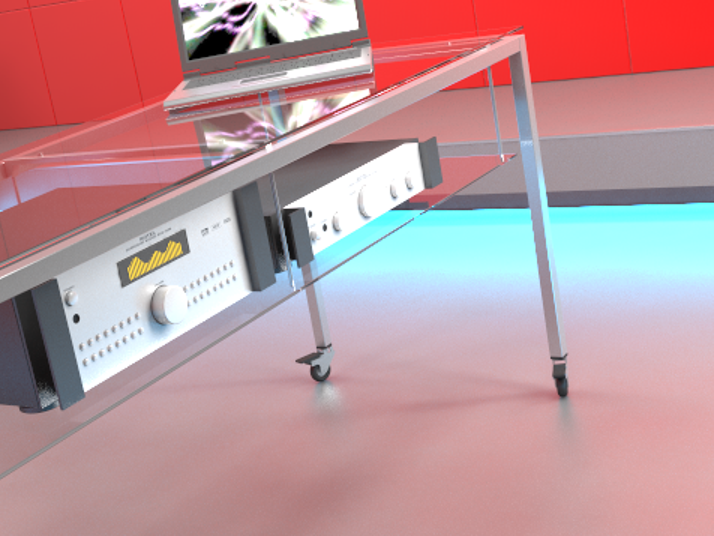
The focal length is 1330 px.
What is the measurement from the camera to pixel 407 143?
84.9 inches

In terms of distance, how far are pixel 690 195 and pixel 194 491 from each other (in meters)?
1.83

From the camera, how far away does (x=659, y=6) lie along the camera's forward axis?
13.6 feet

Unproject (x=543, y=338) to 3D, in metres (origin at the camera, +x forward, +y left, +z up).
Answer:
(2.85, -0.39, -0.15)

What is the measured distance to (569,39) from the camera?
432 centimetres

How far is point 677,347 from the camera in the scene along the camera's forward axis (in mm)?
2680

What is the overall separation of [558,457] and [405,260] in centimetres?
137

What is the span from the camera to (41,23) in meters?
5.43

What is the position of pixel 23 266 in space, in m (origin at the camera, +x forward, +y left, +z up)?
(1.36, 0.35, 0.00)

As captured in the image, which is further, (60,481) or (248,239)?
(60,481)

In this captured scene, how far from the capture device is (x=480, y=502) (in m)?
2.17

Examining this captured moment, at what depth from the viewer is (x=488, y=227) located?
377cm

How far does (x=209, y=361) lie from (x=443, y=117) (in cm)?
139

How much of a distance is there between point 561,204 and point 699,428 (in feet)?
5.27

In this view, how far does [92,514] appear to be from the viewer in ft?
7.75

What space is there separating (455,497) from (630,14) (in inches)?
94.5

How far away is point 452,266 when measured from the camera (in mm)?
3471

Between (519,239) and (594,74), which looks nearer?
(519,239)

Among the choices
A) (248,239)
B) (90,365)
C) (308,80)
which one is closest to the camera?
(90,365)

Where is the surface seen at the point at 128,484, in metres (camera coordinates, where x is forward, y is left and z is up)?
(2.47, 0.43, -0.41)

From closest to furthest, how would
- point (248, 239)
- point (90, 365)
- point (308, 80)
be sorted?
point (90, 365)
point (248, 239)
point (308, 80)

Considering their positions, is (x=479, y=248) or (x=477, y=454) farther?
(x=479, y=248)

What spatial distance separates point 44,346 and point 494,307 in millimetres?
1766
